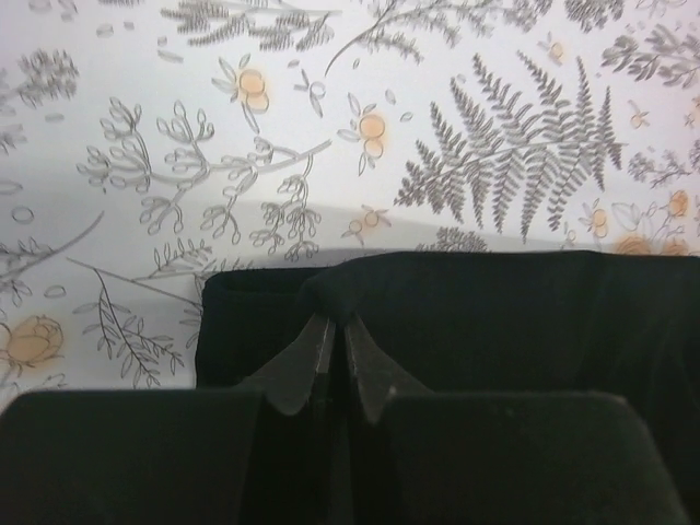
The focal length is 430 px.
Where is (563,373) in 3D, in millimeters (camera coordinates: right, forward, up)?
(126, 242, -61)

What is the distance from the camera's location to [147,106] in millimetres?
169

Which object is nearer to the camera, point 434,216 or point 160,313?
point 160,313

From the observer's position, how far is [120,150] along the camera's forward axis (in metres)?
0.166

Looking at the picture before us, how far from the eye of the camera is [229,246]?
183mm

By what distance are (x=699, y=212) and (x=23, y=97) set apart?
38.4cm

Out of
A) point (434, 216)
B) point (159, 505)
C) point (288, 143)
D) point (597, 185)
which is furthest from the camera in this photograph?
point (597, 185)

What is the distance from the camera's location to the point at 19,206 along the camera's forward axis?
156 mm

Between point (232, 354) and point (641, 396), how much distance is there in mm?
247

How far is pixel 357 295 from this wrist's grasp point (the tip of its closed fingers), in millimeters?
44

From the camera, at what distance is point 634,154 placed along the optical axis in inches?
10.38

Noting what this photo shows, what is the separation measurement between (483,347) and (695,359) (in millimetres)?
158

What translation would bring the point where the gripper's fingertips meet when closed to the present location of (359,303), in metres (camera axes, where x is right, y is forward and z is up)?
(0.009, 0.044, 0.001)

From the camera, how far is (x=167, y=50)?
0.558 ft

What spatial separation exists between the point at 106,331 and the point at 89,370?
16 mm

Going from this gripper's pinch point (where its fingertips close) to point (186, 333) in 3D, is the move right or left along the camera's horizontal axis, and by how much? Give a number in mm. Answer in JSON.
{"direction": "left", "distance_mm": 63}

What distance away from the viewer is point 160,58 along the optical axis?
0.555 feet

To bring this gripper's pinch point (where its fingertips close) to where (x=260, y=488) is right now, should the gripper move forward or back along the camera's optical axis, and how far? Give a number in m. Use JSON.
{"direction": "back", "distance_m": 0.109}

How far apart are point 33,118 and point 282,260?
0.353 ft

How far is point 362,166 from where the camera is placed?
0.202m

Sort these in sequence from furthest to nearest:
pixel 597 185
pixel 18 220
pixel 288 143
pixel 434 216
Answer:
1. pixel 597 185
2. pixel 434 216
3. pixel 288 143
4. pixel 18 220

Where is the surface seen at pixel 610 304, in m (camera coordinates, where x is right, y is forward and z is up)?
(0.159, 0.251, -0.022)

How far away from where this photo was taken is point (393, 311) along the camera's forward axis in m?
0.203

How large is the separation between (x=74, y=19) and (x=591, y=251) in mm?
277

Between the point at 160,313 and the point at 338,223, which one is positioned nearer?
the point at 160,313

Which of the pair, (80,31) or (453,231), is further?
(453,231)

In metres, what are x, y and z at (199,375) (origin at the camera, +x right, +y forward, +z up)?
(-0.060, 0.181, -0.046)
